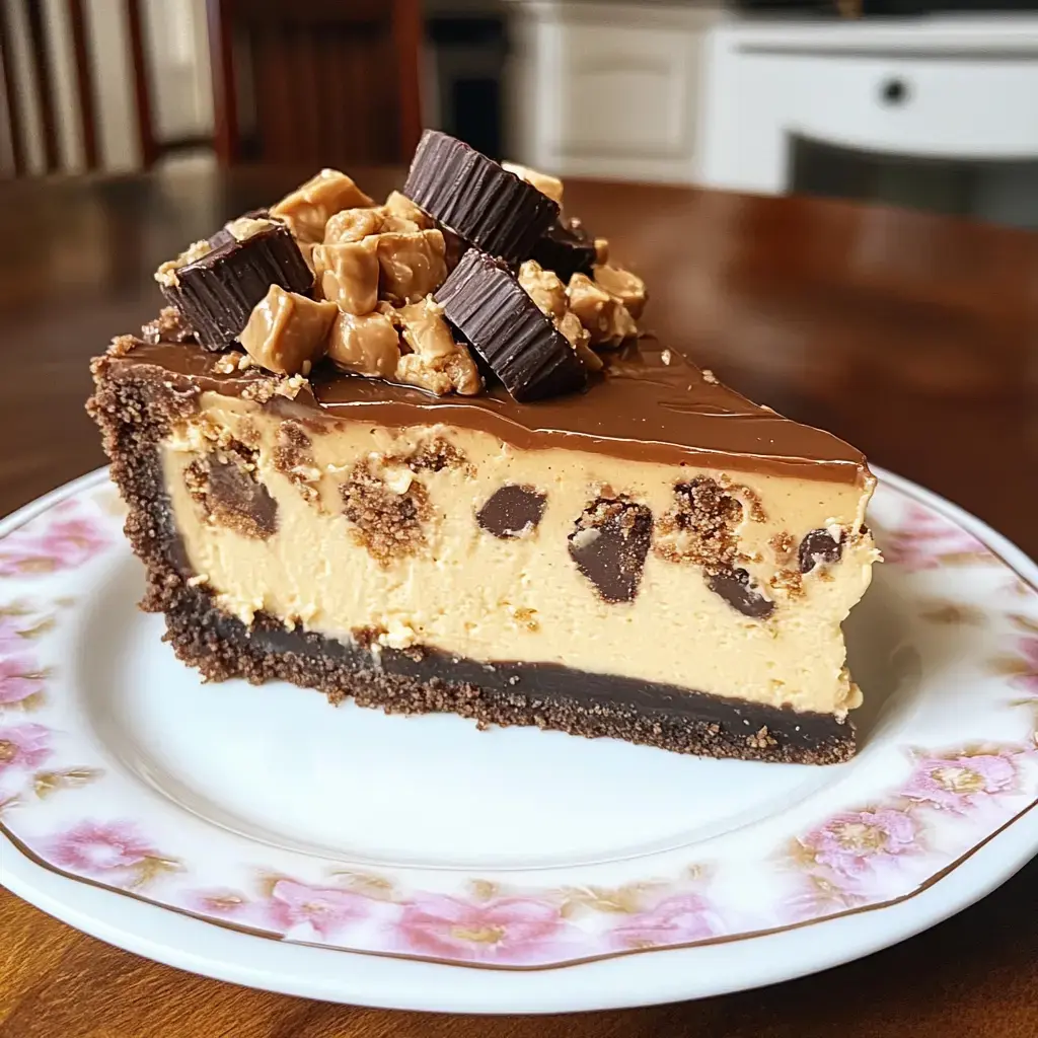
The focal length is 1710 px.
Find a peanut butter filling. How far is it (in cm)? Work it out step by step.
Location: (537, 570)
Edges: (169, 492), (855, 601)
Size in pixels = √((855 - 169)² + (601 - 492)²) = 695 px
Physical size ≈ 10.6 cm
Depth = focal length · physical size / size in pixels = 1710 · 10.6 / 695 = 26.1 cm
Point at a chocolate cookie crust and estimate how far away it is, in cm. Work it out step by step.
Location: (410, 668)
Edges: (130, 523), (835, 762)
Size in pixels = √((835 - 130)² + (762 - 523)²) = 744 px
Physical size ≈ 11.8 cm
Depth = focal length · physical size / size in pixels = 1710 · 11.8 / 744 = 27.1 cm
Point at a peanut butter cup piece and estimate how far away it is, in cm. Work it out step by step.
Location: (477, 198)
Edges: (415, 156), (538, 236)
Size in pixels = √((538 - 415)² + (236 - 156)²) = 147 px
Physical size ≈ 2.3 cm
Depth = focal length · physical size / size in pixels = 1710 · 2.3 / 147 = 26.8 cm
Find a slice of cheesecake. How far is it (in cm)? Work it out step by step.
Location: (489, 501)
Edges: (96, 382), (844, 612)
Size in pixels = √((844 - 96)² + (612 - 382)²) = 783 px
Physical size ≈ 11.9 cm
Depth = focal length · physical size / size in pixels = 1710 · 11.9 / 783 = 26.0 cm
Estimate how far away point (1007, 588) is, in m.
0.276
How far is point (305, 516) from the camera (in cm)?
26.8
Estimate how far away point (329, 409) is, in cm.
25.4
